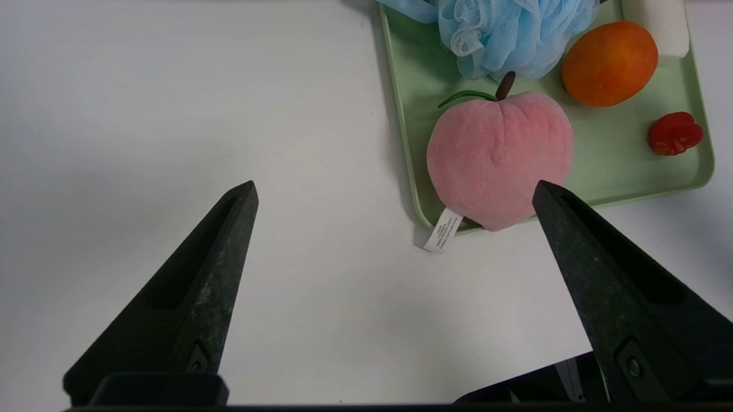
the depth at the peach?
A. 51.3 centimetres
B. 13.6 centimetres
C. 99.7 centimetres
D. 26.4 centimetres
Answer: D
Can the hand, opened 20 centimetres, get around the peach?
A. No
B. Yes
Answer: B
